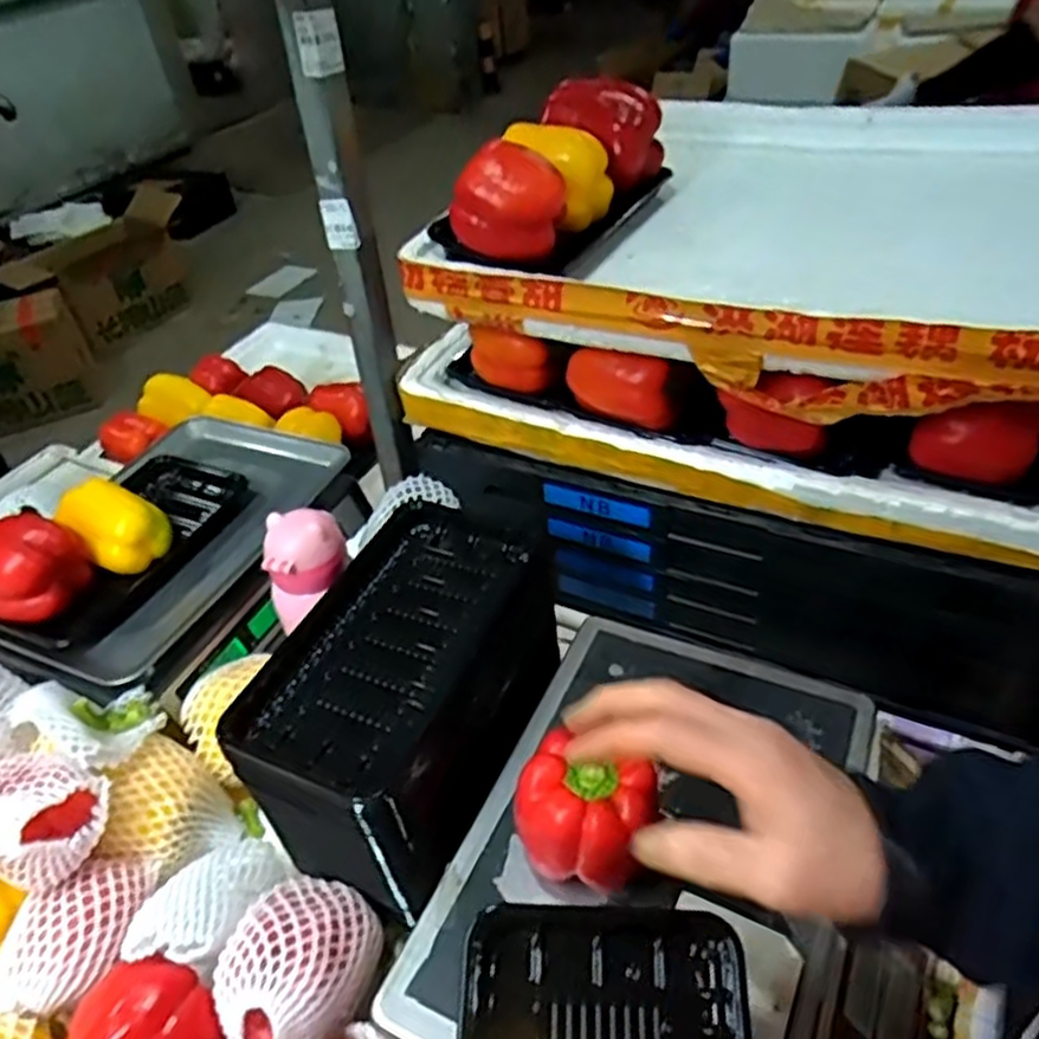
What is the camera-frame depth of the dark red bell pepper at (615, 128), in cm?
73.3
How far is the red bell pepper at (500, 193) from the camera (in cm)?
63.7
